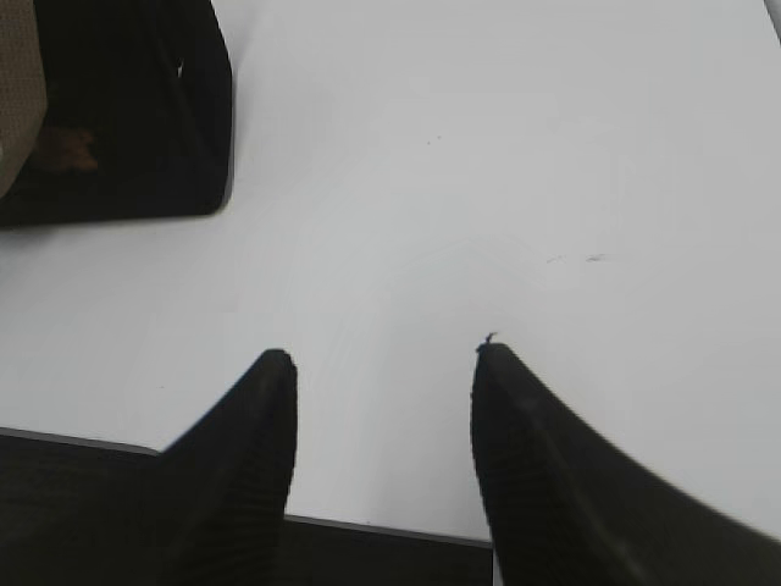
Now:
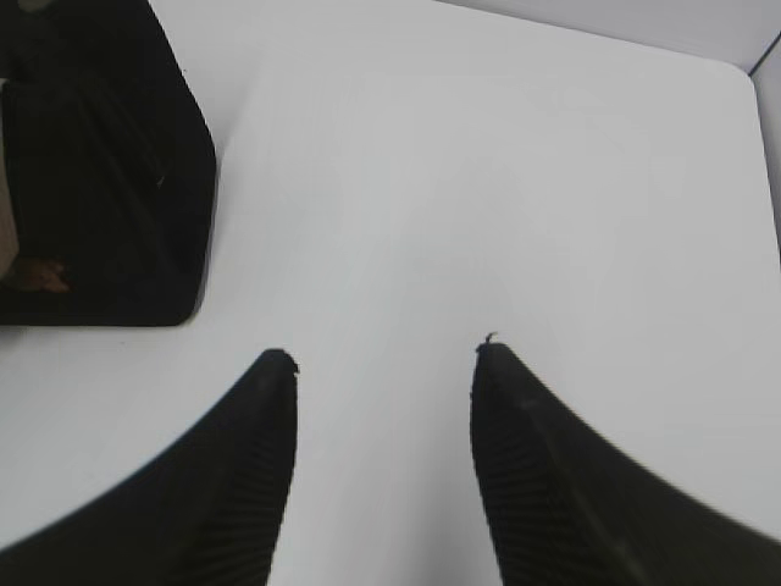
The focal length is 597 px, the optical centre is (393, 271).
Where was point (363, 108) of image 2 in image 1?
[373, 23]
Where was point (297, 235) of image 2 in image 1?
[319, 134]
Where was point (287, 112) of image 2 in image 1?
[299, 32]
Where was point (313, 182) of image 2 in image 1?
[330, 88]
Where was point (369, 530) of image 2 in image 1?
[421, 390]
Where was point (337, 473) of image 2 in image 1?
[382, 340]
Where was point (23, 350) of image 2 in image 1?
[52, 250]
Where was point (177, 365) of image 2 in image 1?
[209, 254]
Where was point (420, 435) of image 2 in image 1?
[464, 301]
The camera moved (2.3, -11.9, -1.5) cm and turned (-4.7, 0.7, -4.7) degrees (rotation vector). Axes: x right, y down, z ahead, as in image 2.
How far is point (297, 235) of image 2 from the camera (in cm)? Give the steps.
Match in image 1: (319, 134)
Lens distortion: small
Corrected for the turn = (319, 134) rotated by (4.7, -0.7, 4.7) degrees = (324, 75)
Shift in y = 75 - 235 = -160 px
Pixels from centre = 75 - 271 = -196 px
Depth = (focal length * move down - pixels from centre * move ahead) / shift = (597 * (-11.9) - (-196) * (-1.5)) / (-160) = (-7104.3 - 294) / (-160) = -7398.3 / (-160) = 46.2 cm
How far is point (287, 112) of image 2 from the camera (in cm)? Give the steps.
Match in image 1: (299, 32)
Lens distortion: small
Corrected for the turn = (299, 32) rotated by (4.7, -0.7, 4.7) degrees = (311, -35)
Shift in y = -35 - 112 = -147 px
Pixels from centre = -35 - 271 = -306 px
Depth = (focal length * move down - pixels from centre * move ahead) / shift = (597 * (-11.9) - (-306) * (-1.5)) / (-147) = (-7104.3 - 459) / (-147) = -7563.3 / (-147) = 51.5 cm
